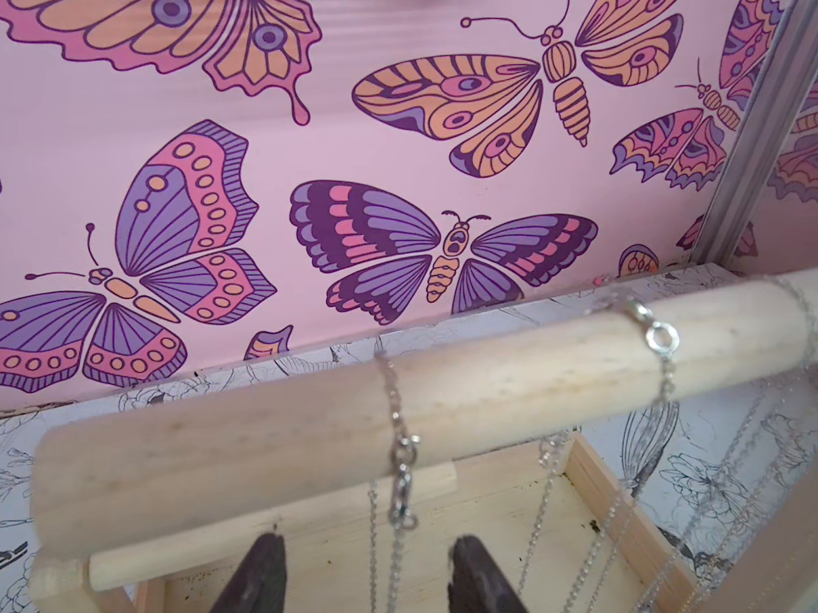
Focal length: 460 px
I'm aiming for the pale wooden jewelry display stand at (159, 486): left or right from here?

left

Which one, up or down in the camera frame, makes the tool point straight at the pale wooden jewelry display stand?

up

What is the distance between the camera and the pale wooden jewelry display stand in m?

0.060 m

